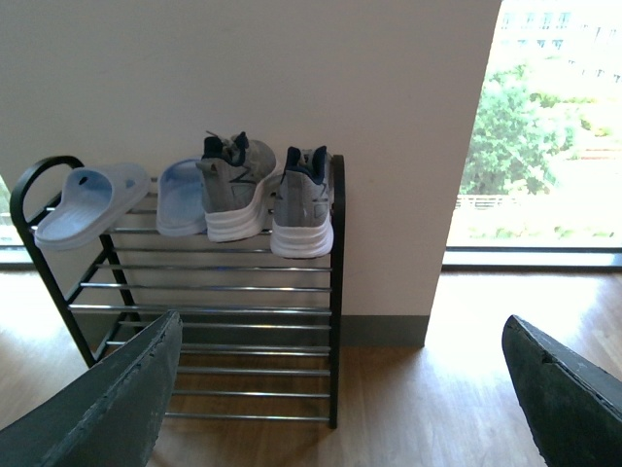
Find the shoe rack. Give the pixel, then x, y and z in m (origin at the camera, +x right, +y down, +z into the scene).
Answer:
[335, 292], at (0.038, 0.084, 0.602)

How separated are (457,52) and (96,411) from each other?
62.5 centimetres

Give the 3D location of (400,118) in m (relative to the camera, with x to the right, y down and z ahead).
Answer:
(0.142, -0.189, 0.610)

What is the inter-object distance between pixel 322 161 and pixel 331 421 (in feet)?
1.893

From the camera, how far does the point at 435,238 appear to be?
741 mm

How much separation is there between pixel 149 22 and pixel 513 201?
1.083 m

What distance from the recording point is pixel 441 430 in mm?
828

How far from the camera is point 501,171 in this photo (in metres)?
1.129

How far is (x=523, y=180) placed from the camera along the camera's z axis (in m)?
1.141

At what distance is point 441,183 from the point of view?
0.675m

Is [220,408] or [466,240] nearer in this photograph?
[220,408]

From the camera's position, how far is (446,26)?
1.763ft

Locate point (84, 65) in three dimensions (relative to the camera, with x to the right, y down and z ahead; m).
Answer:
(-0.343, -0.260, 0.579)

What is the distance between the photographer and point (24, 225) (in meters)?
0.527

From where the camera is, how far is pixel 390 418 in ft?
2.790

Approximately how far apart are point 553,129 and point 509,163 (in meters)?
0.137

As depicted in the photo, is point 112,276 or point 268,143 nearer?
point 268,143

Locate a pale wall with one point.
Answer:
(292, 78)

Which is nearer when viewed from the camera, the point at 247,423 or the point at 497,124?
the point at 247,423
